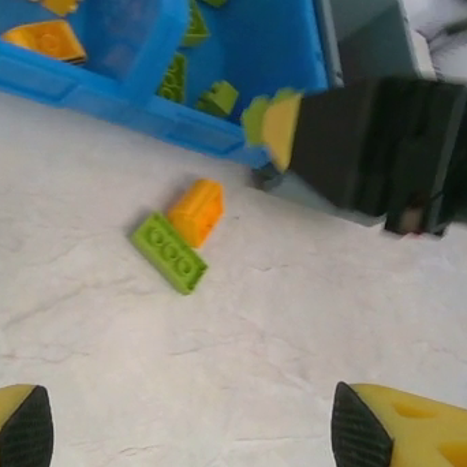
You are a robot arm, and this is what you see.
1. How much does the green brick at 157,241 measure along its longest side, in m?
0.062 metres
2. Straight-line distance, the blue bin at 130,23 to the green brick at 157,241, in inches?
6.3 inches
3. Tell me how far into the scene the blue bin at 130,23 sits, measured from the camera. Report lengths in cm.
37.7 centimetres
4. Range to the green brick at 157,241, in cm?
41.3 centimetres
